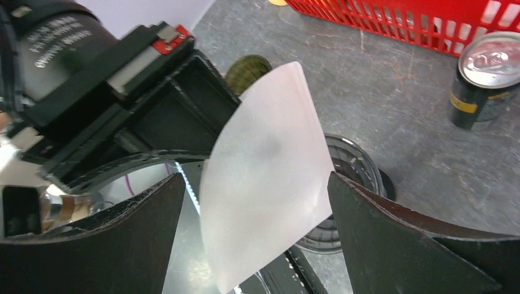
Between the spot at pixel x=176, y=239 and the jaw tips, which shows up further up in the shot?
In the shot, the jaw tips appear further up.

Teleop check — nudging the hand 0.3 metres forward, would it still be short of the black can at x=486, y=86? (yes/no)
no

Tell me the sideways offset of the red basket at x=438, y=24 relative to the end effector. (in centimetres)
I'd say 21.7 centimetres right.

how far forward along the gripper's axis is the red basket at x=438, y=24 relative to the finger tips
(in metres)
It's 0.228 metres.

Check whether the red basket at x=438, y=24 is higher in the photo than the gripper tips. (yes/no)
Yes.

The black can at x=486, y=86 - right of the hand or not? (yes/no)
yes

